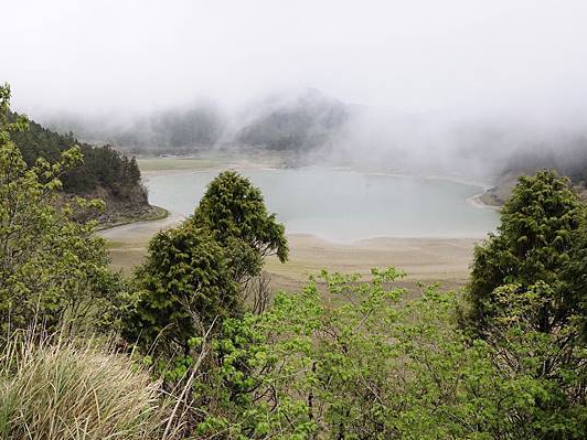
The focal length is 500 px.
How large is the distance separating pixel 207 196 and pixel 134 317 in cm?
583

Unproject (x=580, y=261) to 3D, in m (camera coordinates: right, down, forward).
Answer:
(3.96, 0.58, 6.84)

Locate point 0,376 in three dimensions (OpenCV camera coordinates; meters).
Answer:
(-2.32, 1.24, 3.93)

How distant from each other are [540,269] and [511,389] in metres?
5.49

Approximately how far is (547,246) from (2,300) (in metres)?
10.8

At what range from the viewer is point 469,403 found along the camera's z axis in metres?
6.73

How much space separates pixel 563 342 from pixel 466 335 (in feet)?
4.83

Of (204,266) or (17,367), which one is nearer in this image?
(17,367)

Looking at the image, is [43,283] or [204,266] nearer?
[43,283]

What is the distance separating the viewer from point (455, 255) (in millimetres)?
38063

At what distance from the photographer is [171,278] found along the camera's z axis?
33.9ft

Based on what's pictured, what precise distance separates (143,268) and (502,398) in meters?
7.55

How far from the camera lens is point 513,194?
40.7ft

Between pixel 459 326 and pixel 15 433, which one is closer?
pixel 15 433

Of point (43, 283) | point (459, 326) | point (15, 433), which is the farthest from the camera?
point (459, 326)

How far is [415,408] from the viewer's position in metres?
6.81

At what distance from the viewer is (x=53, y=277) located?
7.13m

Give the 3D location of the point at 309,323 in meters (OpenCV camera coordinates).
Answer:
(0.26, 1.66, 7.97)

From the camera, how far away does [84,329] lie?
832cm

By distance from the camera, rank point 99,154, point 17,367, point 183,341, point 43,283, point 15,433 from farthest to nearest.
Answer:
1. point 99,154
2. point 183,341
3. point 43,283
4. point 17,367
5. point 15,433

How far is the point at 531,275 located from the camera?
11.4m

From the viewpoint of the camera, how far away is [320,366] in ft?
24.8

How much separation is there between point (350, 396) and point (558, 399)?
114 inches
